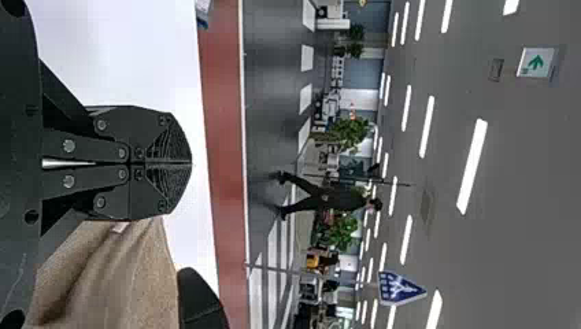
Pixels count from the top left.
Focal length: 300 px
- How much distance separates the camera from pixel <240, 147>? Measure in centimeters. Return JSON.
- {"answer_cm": 314.6}
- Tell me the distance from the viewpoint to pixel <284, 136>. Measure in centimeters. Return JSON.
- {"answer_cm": 519.0}
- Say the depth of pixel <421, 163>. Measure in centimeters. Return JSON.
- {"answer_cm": 625.0}
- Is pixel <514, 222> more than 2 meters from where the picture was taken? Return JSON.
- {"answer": true}
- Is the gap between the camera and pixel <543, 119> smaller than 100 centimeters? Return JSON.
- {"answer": false}
